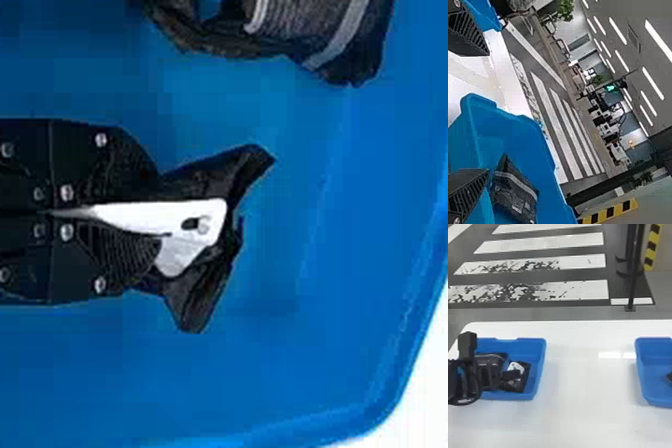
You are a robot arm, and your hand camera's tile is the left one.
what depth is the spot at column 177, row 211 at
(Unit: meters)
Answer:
0.174
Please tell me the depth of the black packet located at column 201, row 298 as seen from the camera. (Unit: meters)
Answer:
0.198
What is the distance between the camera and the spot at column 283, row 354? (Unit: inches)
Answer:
9.8
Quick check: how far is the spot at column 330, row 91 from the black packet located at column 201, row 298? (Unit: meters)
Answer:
0.124
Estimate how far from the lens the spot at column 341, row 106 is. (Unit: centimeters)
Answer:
23.8
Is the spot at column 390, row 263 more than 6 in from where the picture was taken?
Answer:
Yes
